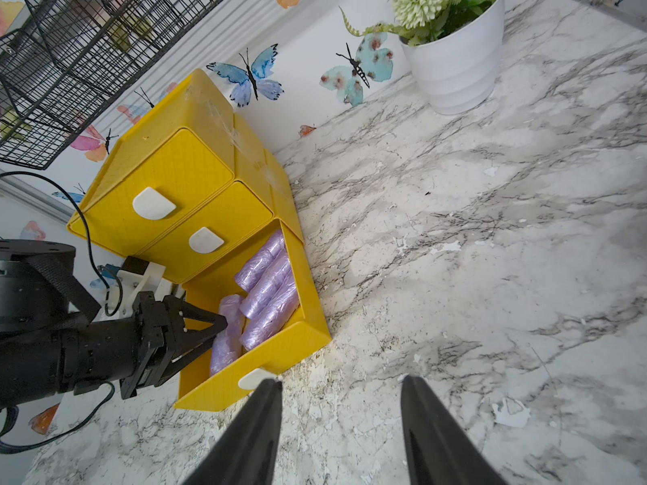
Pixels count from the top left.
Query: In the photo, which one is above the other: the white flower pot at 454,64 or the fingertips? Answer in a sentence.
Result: In the photo, the white flower pot at 454,64 is above the fingertips.
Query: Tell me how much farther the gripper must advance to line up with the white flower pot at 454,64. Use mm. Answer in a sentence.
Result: The approach depth from the fingertips to the white flower pot at 454,64 is about 343 mm.
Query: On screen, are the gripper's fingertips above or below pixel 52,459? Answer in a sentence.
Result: The gripper's fingertips appear above pixel 52,459 in the shot.
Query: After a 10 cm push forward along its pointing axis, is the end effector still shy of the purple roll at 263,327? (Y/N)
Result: Y.
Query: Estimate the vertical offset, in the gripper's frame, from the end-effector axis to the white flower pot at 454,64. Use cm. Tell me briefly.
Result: The gripper should go 12.1 cm up.
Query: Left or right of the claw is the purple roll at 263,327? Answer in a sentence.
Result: Relative to the gripper, the purple roll at 263,327 is on the left.
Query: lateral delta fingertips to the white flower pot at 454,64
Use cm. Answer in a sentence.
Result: The left/right displacement of the white flower pot at 454,64 relative to the tool tip is 15.1 cm to the right.
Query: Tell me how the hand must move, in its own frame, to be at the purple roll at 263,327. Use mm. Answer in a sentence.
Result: The gripper should go 90 mm to the left, 154 mm down and 195 mm forward.
